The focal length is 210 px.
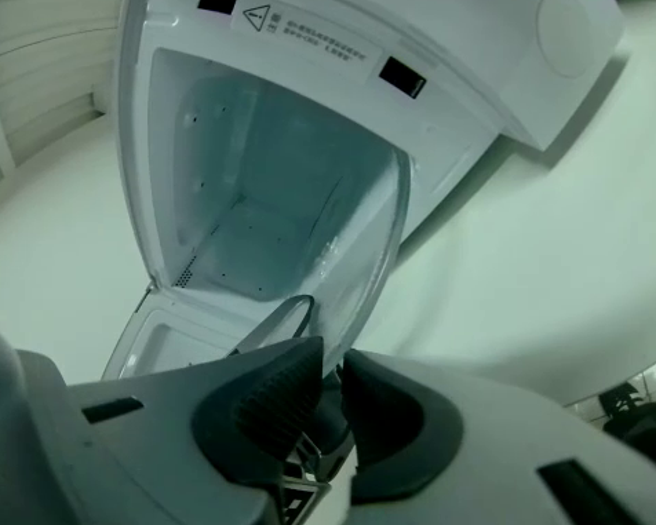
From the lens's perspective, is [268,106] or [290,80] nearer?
[290,80]

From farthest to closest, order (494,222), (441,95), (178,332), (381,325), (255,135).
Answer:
(255,135) → (178,332) → (381,325) → (494,222) → (441,95)

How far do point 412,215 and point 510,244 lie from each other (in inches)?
2.56

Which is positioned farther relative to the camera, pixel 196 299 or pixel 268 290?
pixel 268 290

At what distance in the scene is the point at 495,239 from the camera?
0.100m

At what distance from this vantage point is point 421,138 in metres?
0.092

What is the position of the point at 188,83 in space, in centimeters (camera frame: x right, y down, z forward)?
(-11.2, -13.6, 11.1)

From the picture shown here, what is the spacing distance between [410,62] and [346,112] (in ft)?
0.126

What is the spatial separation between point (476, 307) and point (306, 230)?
0.391m

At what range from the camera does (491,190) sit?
0.355ft

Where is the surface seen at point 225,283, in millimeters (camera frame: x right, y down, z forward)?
(-160, 34, 310)

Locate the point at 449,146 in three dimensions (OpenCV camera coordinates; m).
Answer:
(0.066, -0.062, 0.092)

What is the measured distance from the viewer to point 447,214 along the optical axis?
0.145m

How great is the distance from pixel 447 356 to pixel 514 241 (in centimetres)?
8.2

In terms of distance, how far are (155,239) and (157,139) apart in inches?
4.38

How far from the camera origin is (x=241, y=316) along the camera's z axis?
292 mm

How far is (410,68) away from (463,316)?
0.132 meters

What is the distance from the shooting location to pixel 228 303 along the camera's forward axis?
0.292 metres

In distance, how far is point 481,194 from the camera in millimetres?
116

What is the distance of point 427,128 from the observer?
3.44 inches

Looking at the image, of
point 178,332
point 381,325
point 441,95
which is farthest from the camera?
point 178,332

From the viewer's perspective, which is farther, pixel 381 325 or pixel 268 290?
pixel 268 290

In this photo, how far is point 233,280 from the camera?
1.049 ft
